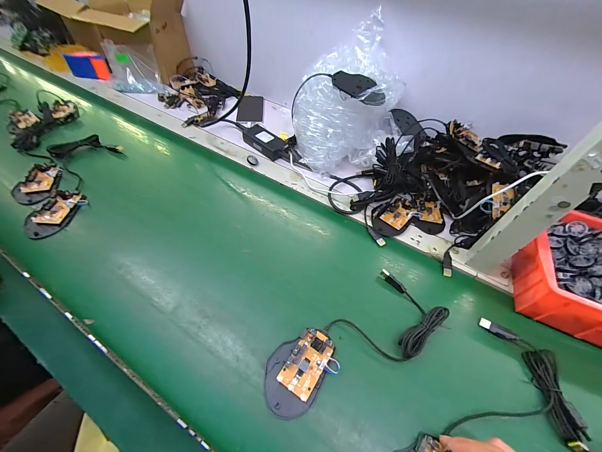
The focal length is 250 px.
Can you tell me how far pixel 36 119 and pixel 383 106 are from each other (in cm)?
80.6

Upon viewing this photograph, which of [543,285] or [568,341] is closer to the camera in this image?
[543,285]

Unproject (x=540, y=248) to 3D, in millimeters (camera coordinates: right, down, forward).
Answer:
(358, 34, 379)

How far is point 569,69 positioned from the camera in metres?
0.44

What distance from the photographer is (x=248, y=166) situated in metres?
0.58

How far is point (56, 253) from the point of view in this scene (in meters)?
0.45

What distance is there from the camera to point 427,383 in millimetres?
328

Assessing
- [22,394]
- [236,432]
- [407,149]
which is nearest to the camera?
[236,432]

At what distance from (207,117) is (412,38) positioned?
51.6cm

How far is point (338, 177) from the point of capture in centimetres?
57.5

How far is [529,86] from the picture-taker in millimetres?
476

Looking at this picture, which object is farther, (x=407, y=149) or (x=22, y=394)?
(x=22, y=394)

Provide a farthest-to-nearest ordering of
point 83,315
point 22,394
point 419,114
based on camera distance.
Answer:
1. point 22,394
2. point 419,114
3. point 83,315

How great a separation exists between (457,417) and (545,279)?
0.22 m

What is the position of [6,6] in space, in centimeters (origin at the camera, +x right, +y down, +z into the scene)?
(-111.4, -83.0, 96.0)

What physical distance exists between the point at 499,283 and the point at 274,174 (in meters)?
0.48

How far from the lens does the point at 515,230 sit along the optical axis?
0.36 meters

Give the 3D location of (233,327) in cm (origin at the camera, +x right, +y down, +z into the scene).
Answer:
(-9.6, 14.4, 36.1)

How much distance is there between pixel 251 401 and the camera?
1.023ft

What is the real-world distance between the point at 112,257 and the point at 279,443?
15.72 inches

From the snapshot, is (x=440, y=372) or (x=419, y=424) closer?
(x=419, y=424)

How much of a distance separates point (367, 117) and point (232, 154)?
0.32 meters

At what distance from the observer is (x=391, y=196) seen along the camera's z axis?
20.20 inches
